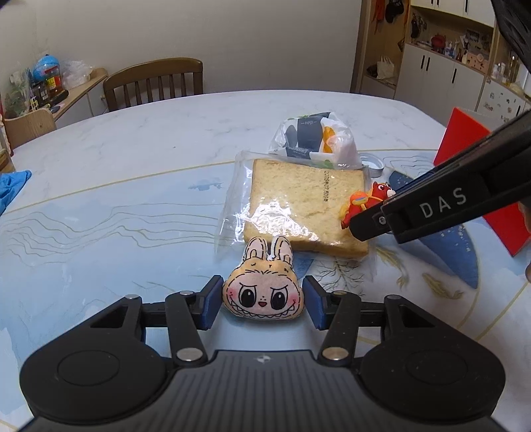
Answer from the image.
For a two-finger grasp, how wide is the rabbit-face plush charm seen at <263, 288>, in meters? 0.042
Seen from the camera, which is farther off, the rabbit-face plush charm seen at <263, 288> or the bread seen at <305, 202>? bread
